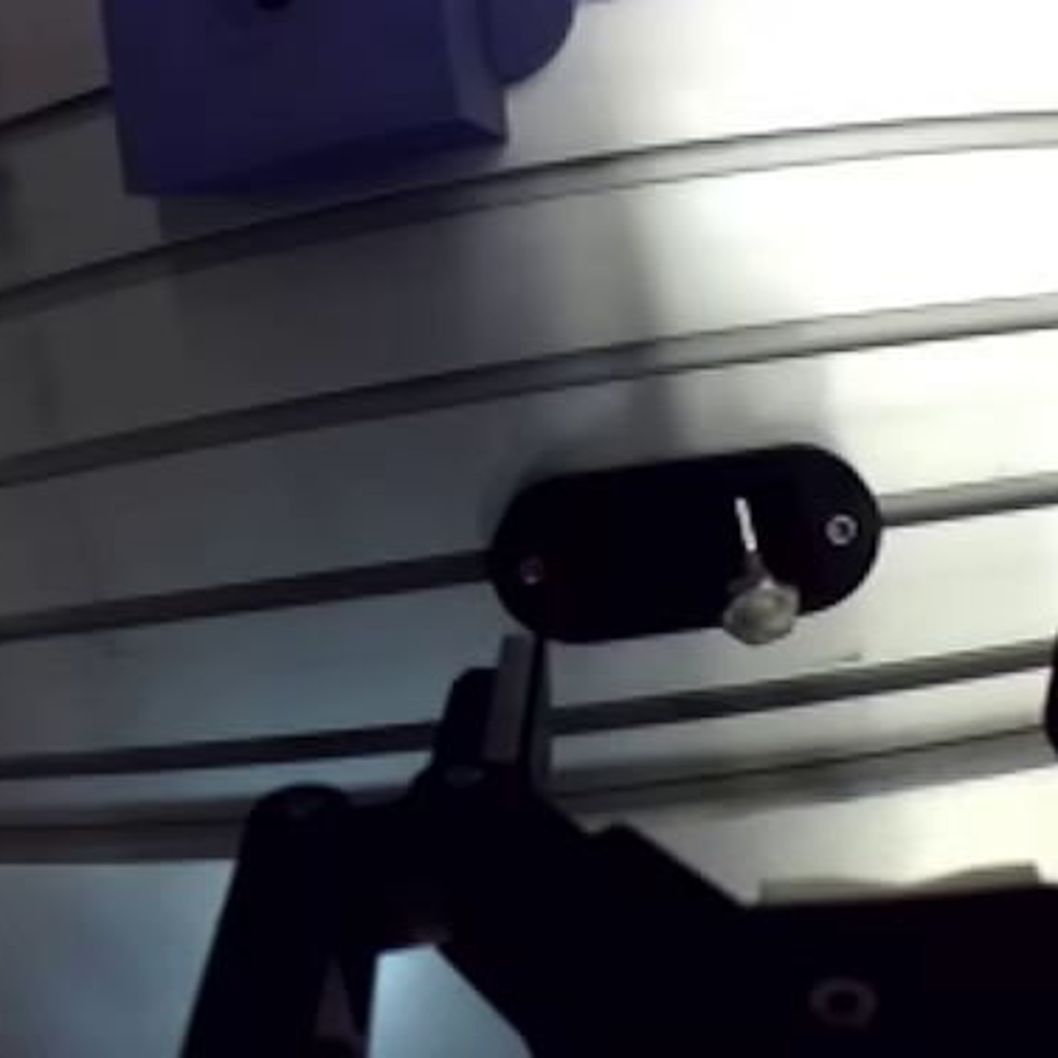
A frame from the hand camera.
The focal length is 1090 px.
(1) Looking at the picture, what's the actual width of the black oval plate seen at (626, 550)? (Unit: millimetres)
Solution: 43 mm.
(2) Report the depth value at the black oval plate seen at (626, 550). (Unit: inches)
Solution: 11.1 in.
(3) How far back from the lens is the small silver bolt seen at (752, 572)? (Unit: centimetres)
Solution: 24.9 cm.
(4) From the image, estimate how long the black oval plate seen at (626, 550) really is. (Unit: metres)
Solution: 0.104 m.
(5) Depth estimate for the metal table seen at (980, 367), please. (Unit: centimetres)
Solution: 27.7 cm.
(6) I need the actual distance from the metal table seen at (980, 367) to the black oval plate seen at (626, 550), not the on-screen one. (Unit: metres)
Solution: 0.107 m.
